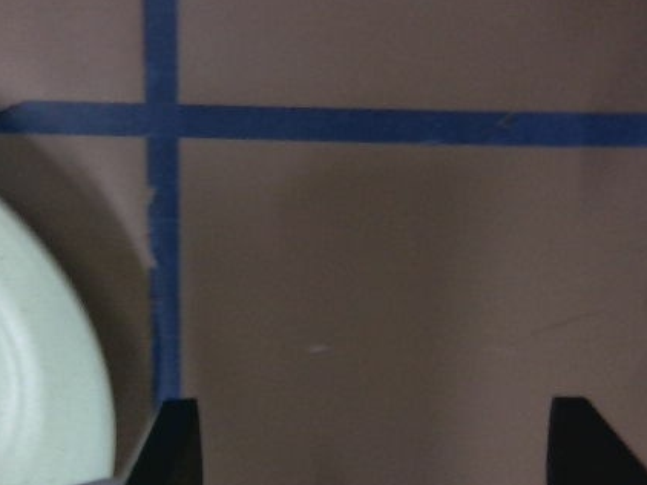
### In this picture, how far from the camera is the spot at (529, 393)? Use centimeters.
24 cm

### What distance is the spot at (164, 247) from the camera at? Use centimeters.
22 cm

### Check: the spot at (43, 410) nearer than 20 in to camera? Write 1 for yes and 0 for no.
1

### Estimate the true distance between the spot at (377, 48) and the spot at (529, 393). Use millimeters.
123 mm

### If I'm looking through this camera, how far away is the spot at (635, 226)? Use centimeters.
22 cm

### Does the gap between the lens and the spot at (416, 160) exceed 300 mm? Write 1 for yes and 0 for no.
0

